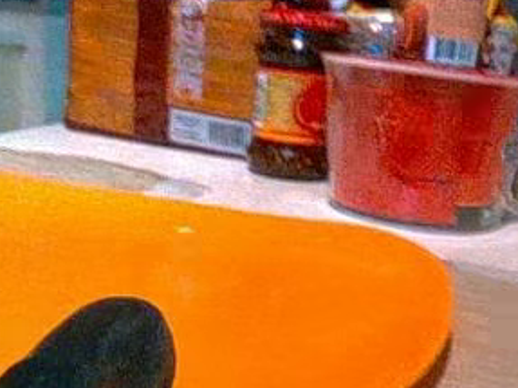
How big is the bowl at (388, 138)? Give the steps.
Physical size ≈ 9.8 cm
Edges: (327, 130), (502, 155)
Apparent size = √((502 − 327)² + (155 − 130)²) = 177 px
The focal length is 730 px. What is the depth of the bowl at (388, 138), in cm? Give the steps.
Depth = focal length × physical size ÷ apparent size = 730 × 9.8 ÷ 177 = 40.4 cm
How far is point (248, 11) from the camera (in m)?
0.501
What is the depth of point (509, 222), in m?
0.438
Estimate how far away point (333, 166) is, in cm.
41.5
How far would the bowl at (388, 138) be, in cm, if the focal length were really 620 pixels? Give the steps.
Depth = focal length × physical size ÷ apparent size = 620 × 9.8 ÷ 177 = 34.3 cm
